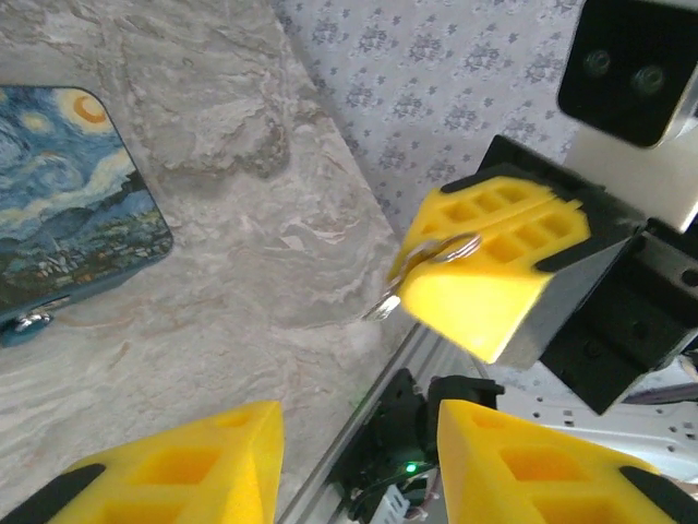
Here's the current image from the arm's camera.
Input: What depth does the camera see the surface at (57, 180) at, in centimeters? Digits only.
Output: 25.7
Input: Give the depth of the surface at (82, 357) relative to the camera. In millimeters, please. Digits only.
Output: 302
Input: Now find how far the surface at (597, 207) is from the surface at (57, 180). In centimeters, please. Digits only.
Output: 28.7
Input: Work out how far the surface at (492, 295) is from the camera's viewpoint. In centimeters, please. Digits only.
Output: 12.0
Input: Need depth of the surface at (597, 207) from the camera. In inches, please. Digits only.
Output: 5.6
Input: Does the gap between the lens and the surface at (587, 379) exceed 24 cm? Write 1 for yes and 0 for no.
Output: 0
